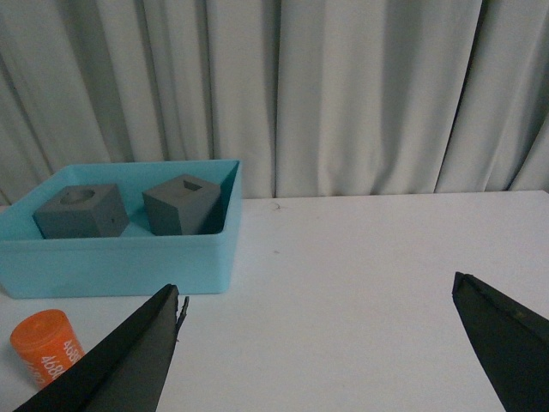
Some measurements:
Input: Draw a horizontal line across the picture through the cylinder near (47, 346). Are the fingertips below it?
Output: no
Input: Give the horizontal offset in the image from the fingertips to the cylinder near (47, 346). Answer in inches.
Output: 8.6 inches left
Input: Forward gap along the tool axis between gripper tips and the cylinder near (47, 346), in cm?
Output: roughly 13.0 centimeters
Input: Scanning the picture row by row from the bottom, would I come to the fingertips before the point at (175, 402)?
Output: no
